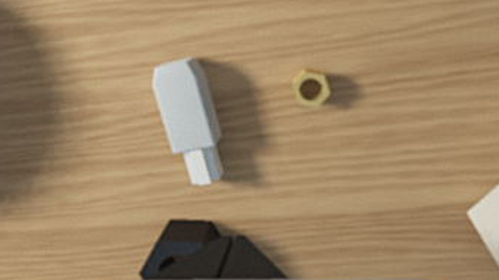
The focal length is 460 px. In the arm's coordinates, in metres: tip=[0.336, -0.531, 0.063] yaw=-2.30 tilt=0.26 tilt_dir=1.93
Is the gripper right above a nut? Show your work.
Nut: pixel (311, 99)
Spot straight below the gripper: (256, 177)
Offset right in the picture ≈ 0.023 m
Offset up in the picture ≈ 0.036 m
Picture right, in the arm's axes = (cos(yaw), sin(yaw)) = (cos(-2.30), sin(-2.30)) = (-0.666, -0.746)
Picture up, in the arm's axes = (-sin(yaw), cos(yaw)) = (0.746, -0.666)
Move = offset right * picture right + offset up * picture up = 0.023 * (-0.666, -0.746) + 0.036 * (0.746, -0.666) = (0.012, -0.041) m
New position = tip + move = (0.336, -0.531) + (0.012, -0.041) = (0.348, -0.572) m
Distance to move = sqrt(0.012^2 + (-0.041)^2) = 0.043 m
Lined up (within 0.02 m)? 0.043 >= 0.02, so no
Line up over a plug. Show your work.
Plug: pixel (189, 117)
Spot straight below the gripper: (256, 177)
Offset right in the picture ≈ -0.023 m
Offset up in the picture ≈ 0.030 m
Picture right, in the arm's axes = (cos(yaw), sin(yaw)) = (cos(-2.30), sin(-2.30)) = (-0.666, -0.746)
Picture up, in the arm's axes = (-sin(yaw), cos(yaw)) = (0.746, -0.666)
Move = offset right * picture right + offset up * picture up = -0.023 * (-0.666, -0.746) + 0.030 * (0.746, -0.666) = (0.038, -0.003) m
New position = tip + move = (0.336, -0.531) + (0.038, -0.003) = (0.374, -0.534) m
Distance to move = sqrt(0.038^2 + (-0.003)^2) = 0.038 m
Lined up before moving (within 0.02 m)? 0.038 >= 0.02, so no
